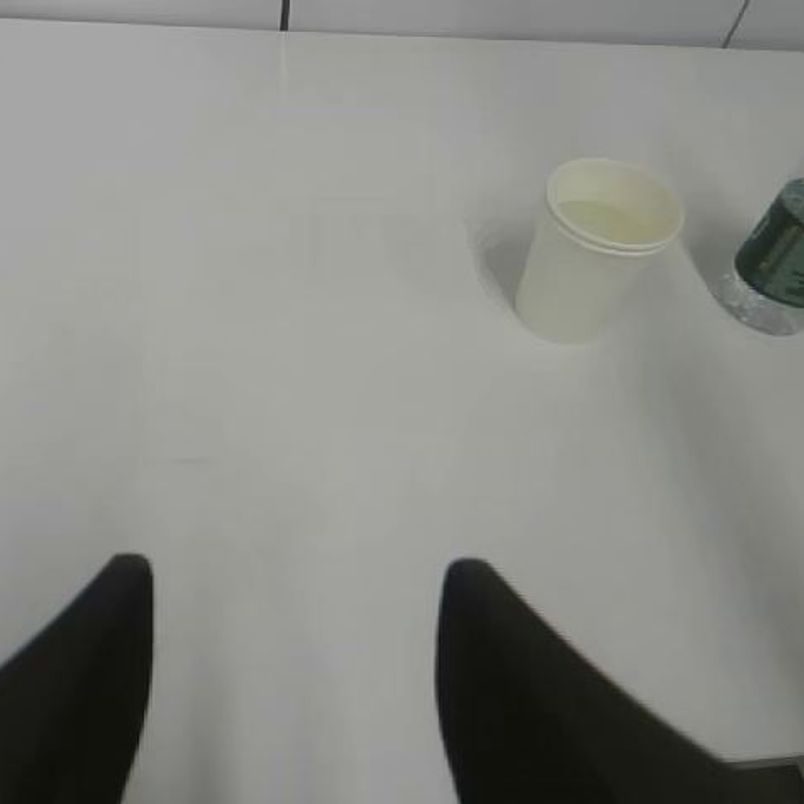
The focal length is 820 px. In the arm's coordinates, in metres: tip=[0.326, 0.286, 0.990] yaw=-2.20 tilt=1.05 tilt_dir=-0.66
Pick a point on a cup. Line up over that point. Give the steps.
Cup: at (612, 216)
Where the gripper would land: below the image
Offset right in the image ≈ 0.183 m
Offset up in the image ≈ 0.305 m
Image right, in the arm's axes = (cos(yaw), sin(yaw)) = (cos(-2.20), sin(-2.20)) = (-0.589, -0.808)
Image up, in the arm's axes = (-sin(yaw), cos(yaw)) = (0.808, -0.589)
Move = offset right * image right + offset up * image up = 0.183 * (-0.589, -0.808) + 0.305 * (0.808, -0.589) = (0.139, -0.328) m
Target = tip + move = (0.326, 0.286) + (0.139, -0.328) = (0.465, -0.042) m
Length of the move = sqrt(0.139^2 + (-0.328)^2) = 0.356 m
Lined up before moving (within 0.02 m)? 0.356 >= 0.02, so no
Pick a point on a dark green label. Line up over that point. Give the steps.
Dark green label: at (779, 260)
Where the gripper would land: below the image
Offset right in the image ≈ 0.281 m
Offset up in the image ≈ 0.294 m
Image right, in the arm's axes = (cos(yaw), sin(yaw)) = (cos(-2.20), sin(-2.20)) = (-0.589, -0.808)
Image up, in the arm's axes = (-sin(yaw), cos(yaw)) = (0.808, -0.589)
Move = offset right * image right + offset up * image up = 0.281 * (-0.589, -0.808) + 0.294 * (0.808, -0.589) = (0.072, -0.400) m
Target = tip + move = (0.326, 0.286) + (0.072, -0.400) = (0.398, -0.114) m
Length of the move = sqrt(0.072^2 + (-0.400)^2) = 0.406 m
Lined up before moving (within 0.02 m)? 0.406 >= 0.02, so no
